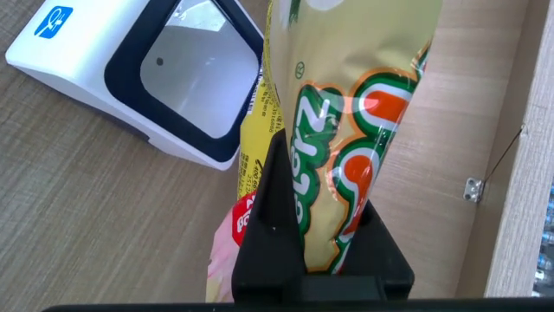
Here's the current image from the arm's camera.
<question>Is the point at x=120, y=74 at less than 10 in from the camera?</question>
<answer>yes</answer>
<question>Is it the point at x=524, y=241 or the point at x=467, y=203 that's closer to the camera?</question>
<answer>the point at x=524, y=241</answer>
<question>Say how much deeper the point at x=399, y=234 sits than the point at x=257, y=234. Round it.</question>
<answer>11 in</answer>
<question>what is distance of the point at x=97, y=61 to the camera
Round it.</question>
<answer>4 in</answer>
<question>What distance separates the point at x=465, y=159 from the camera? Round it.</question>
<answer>14 in</answer>
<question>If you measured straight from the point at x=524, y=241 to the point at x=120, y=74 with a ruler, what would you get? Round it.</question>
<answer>12 in</answer>
